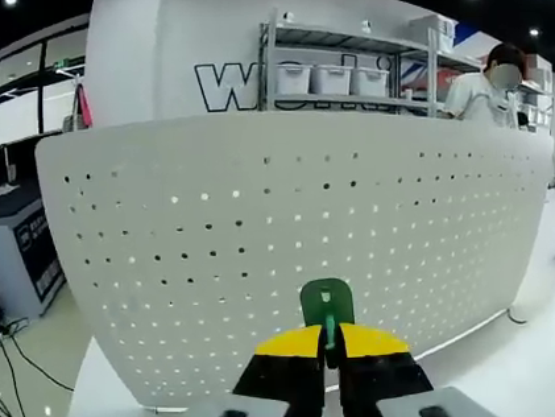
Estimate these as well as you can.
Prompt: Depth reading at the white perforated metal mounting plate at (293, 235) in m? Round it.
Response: 0.25

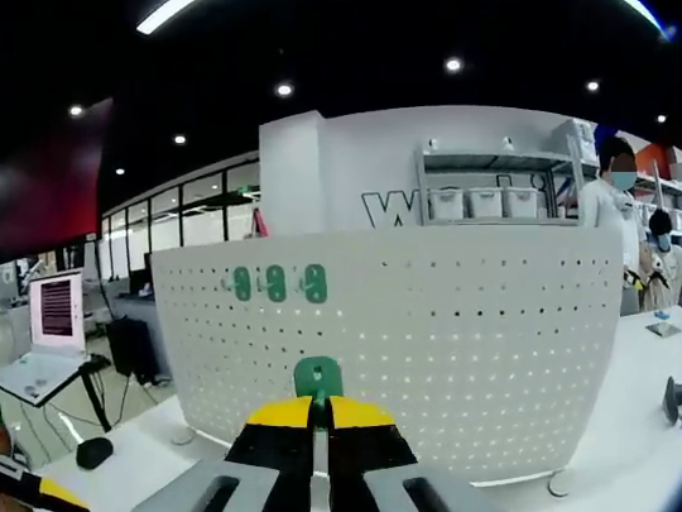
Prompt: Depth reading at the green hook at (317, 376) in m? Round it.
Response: 0.13

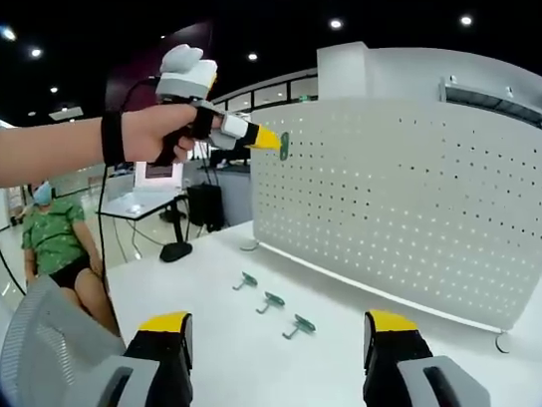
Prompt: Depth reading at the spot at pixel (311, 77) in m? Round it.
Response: 3.35

